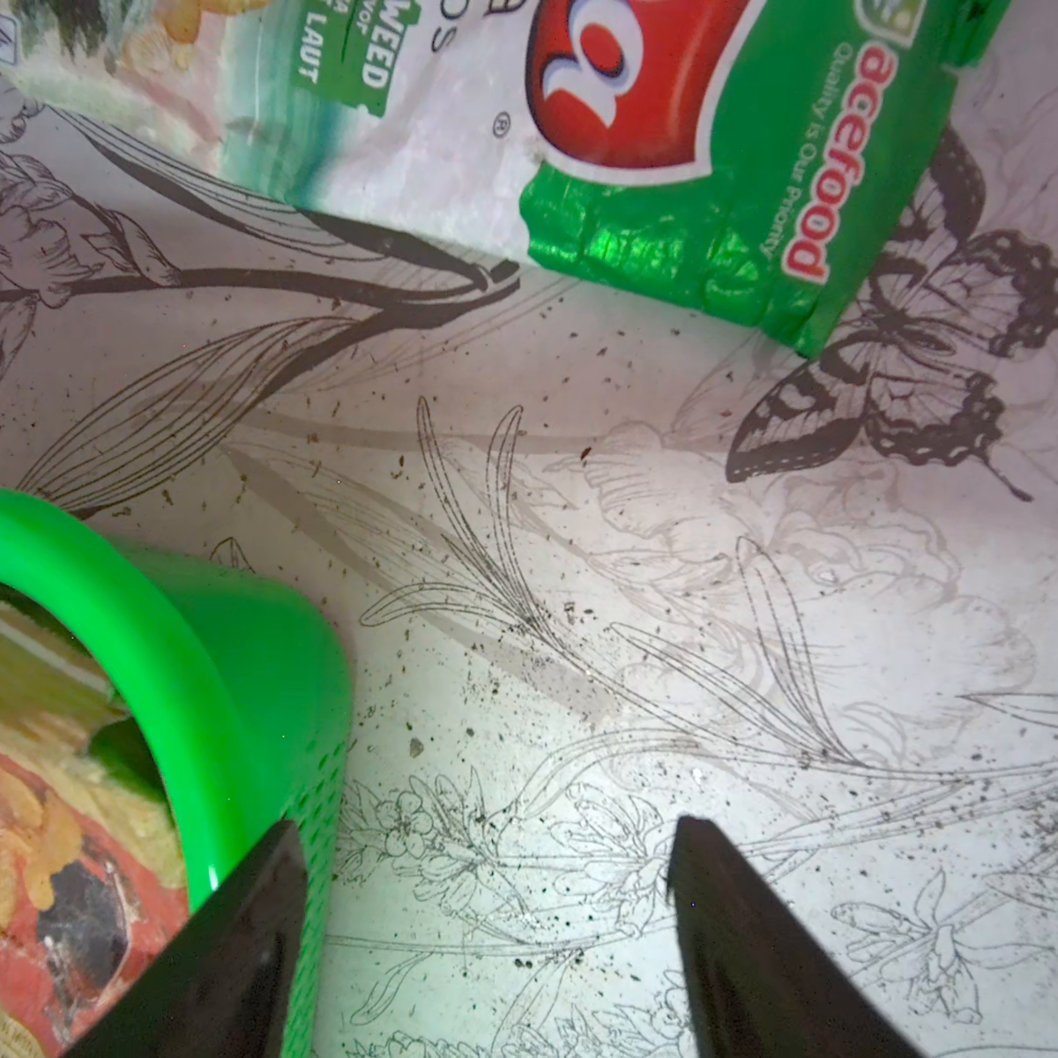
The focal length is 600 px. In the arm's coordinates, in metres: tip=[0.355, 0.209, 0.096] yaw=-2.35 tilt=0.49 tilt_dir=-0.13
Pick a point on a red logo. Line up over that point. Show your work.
Red logo: at (627, 68)
Spot straight below the gripper: (585, 678)
Error right in the picture: about 0.011 m
Error up in the picture: about 0.143 m
Picture right, in the arm's axes = (cos(yaw), sin(yaw)) = (cos(-2.35), sin(-2.35)) = (-0.703, -0.711)
Picture up, in the arm's axes = (-sin(yaw), cos(yaw)) = (0.711, -0.703)
Move = error right * picture right + error up * picture up = 0.011 * (-0.703, -0.711) + 0.143 * (0.711, -0.703) = (0.094, -0.108) m
New position = tip + move = (0.355, 0.209) + (0.094, -0.108) = (0.449, 0.101) m
Length of the move = sqrt(0.094^2 + (-0.108)^2) = 0.143 m
Lined up to begin with (within 0.02 m)? 0.143 >= 0.02, so no
